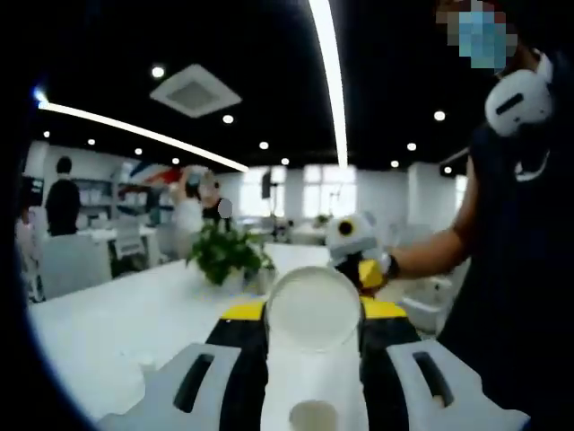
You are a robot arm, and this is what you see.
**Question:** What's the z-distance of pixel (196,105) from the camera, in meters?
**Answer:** Somewhere near 1.867 meters.

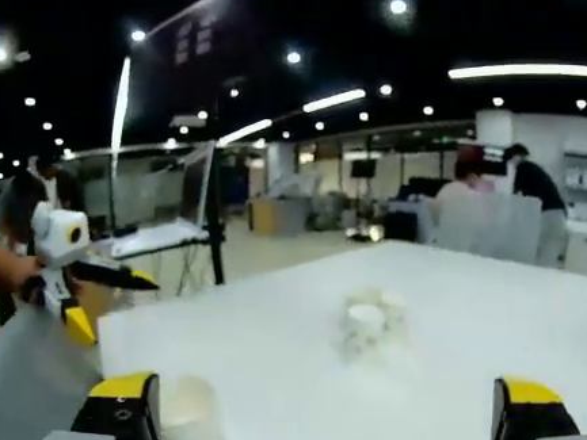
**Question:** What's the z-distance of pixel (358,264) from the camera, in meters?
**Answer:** Somewhere near 0.929 meters.

